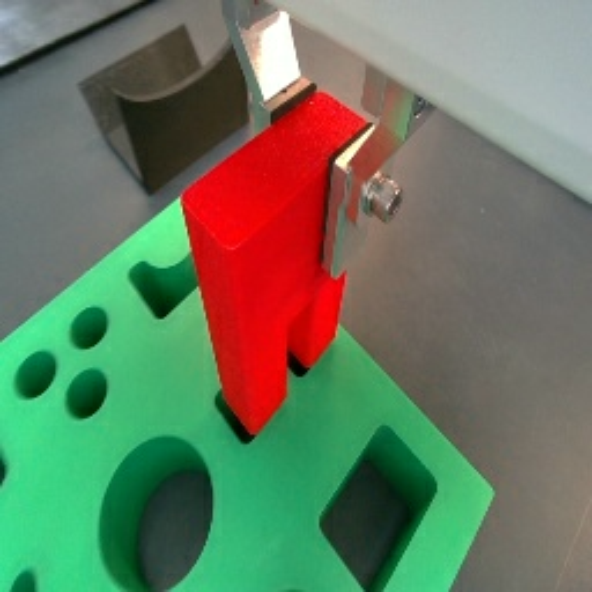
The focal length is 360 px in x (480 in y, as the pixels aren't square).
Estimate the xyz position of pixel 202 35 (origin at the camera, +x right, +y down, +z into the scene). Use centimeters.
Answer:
(-10.5, -23.9, 43.5)

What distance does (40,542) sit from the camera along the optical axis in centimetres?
16.0

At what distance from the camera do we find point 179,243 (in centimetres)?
23.4

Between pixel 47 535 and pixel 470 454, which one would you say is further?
pixel 470 454

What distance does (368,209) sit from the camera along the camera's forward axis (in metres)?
0.118

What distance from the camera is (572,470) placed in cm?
22.5

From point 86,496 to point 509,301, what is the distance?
0.968ft

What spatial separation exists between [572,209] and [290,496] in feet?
1.055

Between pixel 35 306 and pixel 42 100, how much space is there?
205 millimetres

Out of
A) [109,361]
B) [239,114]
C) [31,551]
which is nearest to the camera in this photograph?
[31,551]

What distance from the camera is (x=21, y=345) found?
20.1 centimetres

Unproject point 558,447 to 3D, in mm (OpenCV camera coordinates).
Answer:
(173, 72, 231)

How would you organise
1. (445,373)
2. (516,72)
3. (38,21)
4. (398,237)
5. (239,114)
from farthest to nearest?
(38,21)
(239,114)
(398,237)
(445,373)
(516,72)

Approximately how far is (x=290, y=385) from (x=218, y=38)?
37.0cm

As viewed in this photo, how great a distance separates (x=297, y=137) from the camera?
12.4cm

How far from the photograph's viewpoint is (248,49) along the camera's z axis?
0.393 feet

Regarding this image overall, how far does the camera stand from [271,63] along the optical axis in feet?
0.414

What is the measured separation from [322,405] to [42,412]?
14.5cm

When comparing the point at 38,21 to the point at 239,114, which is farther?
the point at 38,21

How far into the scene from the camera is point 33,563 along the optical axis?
0.157 metres

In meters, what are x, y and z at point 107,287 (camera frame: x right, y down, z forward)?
(-0.110, -0.005, 0.219)

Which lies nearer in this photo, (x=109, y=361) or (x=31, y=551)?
(x=31, y=551)

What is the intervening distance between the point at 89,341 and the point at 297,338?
0.136 meters
